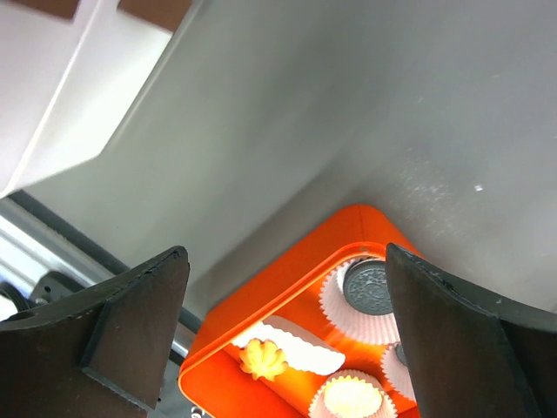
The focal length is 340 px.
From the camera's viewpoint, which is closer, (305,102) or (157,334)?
(157,334)

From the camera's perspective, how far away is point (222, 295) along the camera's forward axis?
275 millimetres

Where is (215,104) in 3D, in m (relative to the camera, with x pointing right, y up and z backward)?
(-0.043, 0.066, -0.214)

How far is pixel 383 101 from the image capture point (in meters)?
0.200

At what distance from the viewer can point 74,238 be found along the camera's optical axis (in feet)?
0.929

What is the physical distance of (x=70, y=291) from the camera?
0.290 m

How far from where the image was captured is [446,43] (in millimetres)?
183

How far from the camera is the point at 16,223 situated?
0.277 m

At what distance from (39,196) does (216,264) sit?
0.482 feet

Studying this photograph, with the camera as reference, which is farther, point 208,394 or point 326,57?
point 208,394

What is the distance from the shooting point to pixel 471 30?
0.179 metres

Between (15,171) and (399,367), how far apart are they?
0.913 ft

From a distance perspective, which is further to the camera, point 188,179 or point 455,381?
point 188,179

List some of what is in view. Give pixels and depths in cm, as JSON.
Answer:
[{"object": "black cookie", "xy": [370, 290], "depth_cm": 23.6}, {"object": "grey counter", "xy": [348, 131], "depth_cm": 21.0}, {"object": "flower-shaped cookie", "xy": [263, 360], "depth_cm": 27.9}, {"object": "orange tray", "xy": [278, 283], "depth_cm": 21.5}]

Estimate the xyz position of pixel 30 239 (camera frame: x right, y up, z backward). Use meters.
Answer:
(-0.211, -0.025, -0.281)

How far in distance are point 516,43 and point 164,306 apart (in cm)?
21.5

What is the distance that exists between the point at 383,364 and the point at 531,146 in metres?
0.174

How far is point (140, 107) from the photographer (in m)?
0.222
